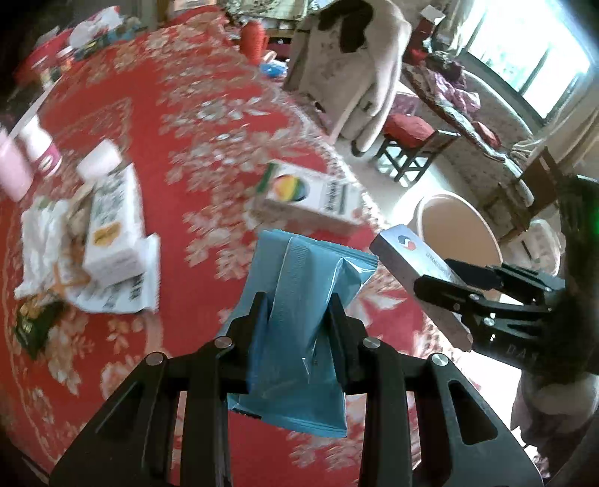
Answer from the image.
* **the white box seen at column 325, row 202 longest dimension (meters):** 0.101
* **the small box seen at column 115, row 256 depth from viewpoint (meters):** 0.129
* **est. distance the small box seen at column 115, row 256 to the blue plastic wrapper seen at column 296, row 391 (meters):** 0.147
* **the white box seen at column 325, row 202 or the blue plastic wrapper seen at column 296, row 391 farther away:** white box
